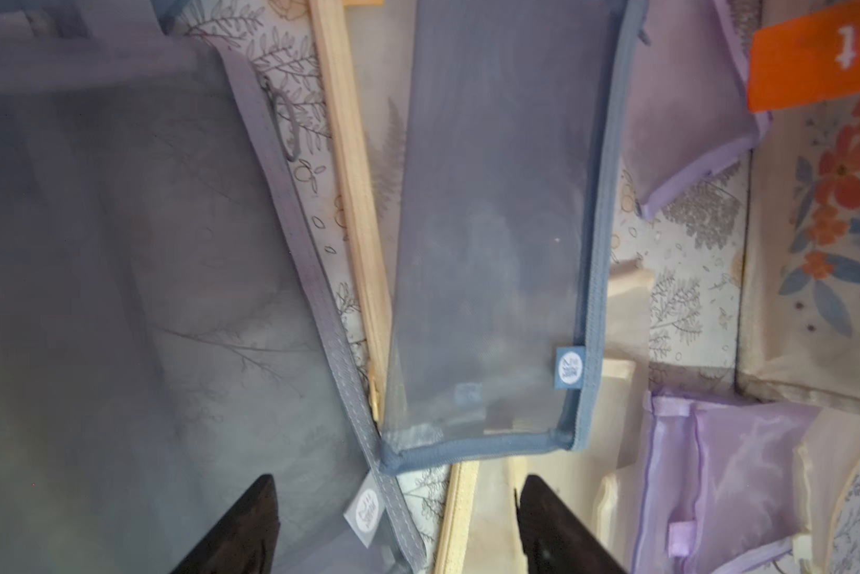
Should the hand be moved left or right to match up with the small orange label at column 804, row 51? right
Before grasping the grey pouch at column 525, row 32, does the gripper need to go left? no
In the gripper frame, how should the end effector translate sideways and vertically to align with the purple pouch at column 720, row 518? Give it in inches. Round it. right by 9, then down by 6
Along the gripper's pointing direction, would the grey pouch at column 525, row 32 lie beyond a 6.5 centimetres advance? yes
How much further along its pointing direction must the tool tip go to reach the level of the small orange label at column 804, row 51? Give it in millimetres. 135
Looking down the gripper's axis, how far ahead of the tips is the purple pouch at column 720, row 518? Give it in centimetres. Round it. 9
